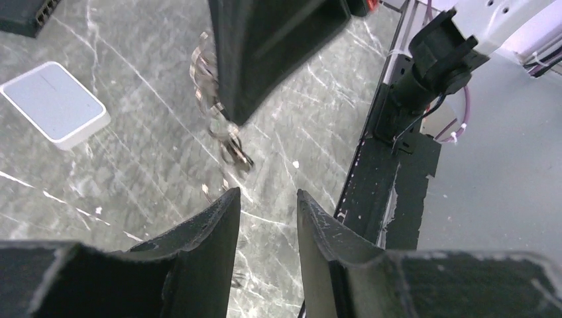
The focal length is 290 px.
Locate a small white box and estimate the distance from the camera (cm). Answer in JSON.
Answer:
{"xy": [56, 103], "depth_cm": 33.6}

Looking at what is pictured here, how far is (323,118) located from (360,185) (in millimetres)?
115

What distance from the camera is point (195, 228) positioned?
0.09 metres

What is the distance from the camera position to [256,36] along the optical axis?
126 millimetres

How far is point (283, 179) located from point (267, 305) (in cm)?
15.3

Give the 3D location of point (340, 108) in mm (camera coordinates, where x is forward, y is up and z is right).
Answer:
(452, 82, 95)

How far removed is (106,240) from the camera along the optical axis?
12.18 inches

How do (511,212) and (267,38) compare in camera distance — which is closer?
(267,38)

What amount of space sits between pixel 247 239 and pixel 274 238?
3.3 centimetres

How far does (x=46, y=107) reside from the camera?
331 mm

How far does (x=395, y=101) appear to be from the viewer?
45.8 cm

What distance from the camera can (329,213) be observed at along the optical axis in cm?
37.6

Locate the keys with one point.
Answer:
(232,146)

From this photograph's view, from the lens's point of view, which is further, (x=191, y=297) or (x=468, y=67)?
(x=468, y=67)

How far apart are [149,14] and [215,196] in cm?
31.7

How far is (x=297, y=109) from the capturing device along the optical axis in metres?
0.43

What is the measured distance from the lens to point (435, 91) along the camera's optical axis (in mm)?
406

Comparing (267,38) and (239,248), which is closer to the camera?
(267,38)

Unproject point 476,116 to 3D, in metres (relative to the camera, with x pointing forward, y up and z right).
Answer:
(0.507, 0.080, 0.352)
